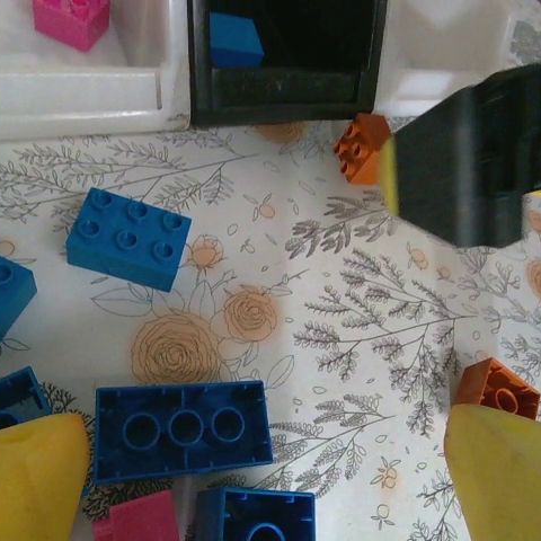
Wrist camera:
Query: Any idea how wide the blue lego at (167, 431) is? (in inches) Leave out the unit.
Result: 1.2
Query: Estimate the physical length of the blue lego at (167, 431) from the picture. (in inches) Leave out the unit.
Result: 2.5
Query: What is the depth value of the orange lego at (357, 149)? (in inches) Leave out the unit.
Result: 10.4
